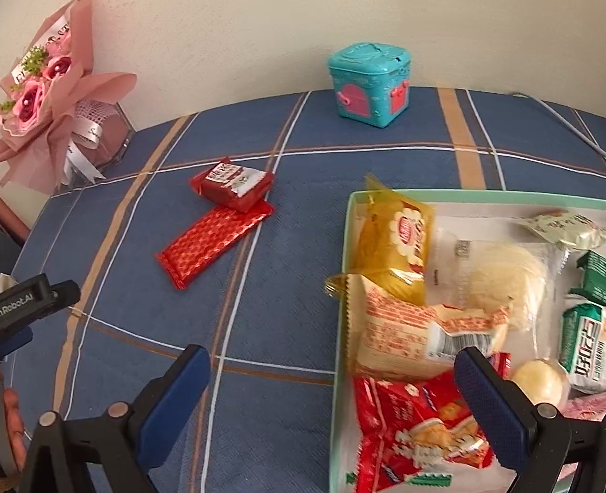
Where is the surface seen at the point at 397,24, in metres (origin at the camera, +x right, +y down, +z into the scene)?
(0.117, -0.300, 0.295)

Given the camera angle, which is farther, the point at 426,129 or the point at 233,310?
the point at 426,129

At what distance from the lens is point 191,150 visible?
391mm

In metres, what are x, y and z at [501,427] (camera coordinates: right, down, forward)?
(0.056, 0.052, 0.058)

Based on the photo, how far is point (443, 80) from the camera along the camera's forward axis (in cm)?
34.3

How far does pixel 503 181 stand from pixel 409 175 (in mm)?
97

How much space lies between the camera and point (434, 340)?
13.4 centimetres

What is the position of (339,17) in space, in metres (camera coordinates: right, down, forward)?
(0.040, -0.309, 0.306)

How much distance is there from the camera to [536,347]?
0.504 ft

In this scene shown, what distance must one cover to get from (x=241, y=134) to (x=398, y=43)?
252 millimetres

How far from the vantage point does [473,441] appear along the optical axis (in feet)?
0.304

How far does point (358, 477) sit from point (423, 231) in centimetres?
15.6

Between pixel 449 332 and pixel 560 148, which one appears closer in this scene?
pixel 449 332

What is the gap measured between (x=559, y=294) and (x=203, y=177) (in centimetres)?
35.7

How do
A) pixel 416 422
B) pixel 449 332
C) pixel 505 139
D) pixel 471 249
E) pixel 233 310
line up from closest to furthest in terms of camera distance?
pixel 416 422
pixel 449 332
pixel 471 249
pixel 233 310
pixel 505 139

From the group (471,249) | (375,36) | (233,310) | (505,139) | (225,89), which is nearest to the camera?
(471,249)

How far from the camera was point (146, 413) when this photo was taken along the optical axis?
6.5cm

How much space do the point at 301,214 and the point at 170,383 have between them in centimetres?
20.8

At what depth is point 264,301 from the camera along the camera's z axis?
0.769ft

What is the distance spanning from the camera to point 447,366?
0.415ft

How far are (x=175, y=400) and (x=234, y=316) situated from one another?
0.156 meters

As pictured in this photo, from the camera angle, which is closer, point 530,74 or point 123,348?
point 123,348

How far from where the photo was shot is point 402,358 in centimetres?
13.7
